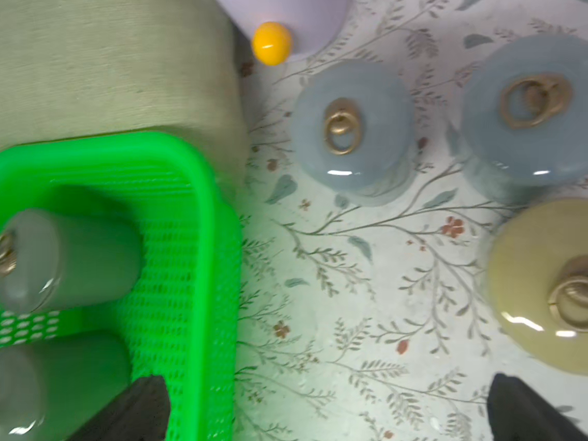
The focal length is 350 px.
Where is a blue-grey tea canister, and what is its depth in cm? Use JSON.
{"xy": [547, 98], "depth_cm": 17.5}
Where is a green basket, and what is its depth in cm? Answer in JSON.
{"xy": [140, 175], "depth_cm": 29.6}
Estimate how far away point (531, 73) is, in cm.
18.2
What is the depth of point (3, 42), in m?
0.272
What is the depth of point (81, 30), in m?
0.261
